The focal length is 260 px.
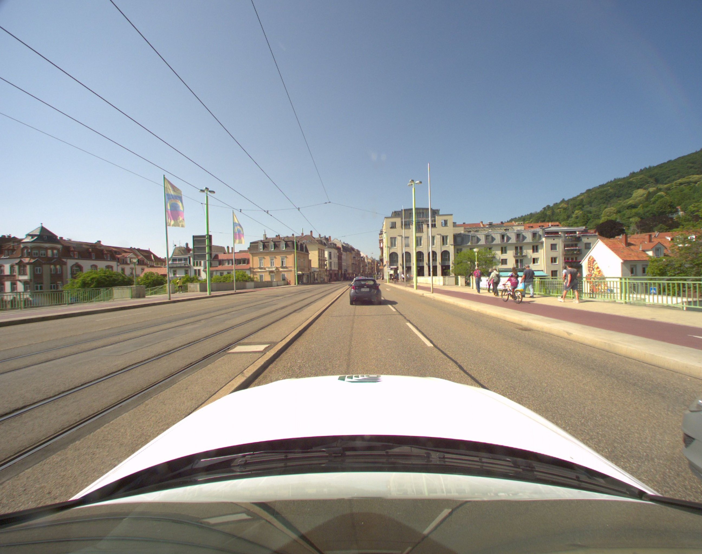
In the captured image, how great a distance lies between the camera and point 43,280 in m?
61.8

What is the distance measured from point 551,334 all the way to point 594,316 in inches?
98.3

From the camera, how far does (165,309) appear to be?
596 inches

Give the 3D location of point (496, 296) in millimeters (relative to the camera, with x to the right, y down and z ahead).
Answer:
(8088, 1214, 15145)

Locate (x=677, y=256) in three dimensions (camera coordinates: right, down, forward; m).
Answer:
(29.37, -1.68, 24.01)

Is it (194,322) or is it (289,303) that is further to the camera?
(289,303)

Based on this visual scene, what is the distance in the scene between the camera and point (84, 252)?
72317 mm

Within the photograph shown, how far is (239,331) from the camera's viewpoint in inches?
291

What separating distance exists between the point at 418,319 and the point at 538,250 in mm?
62900

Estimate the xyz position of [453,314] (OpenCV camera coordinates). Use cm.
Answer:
(384, 153, 1030)

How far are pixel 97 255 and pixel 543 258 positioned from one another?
380 ft

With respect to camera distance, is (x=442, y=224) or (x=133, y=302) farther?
(x=442, y=224)

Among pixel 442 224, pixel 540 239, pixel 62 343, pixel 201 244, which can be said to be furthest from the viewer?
pixel 442 224

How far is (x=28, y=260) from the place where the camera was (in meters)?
61.2

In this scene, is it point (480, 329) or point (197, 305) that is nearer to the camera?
point (480, 329)

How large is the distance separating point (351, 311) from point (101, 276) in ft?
222

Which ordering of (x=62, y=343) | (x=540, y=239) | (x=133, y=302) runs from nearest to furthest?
(x=62, y=343)
(x=133, y=302)
(x=540, y=239)

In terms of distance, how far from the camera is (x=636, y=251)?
42.8m

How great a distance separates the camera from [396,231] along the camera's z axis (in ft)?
193

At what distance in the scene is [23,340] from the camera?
757cm

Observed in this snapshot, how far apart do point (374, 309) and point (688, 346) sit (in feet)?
29.8

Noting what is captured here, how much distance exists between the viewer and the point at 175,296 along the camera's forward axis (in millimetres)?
26317

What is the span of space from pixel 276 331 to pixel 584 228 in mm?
71682
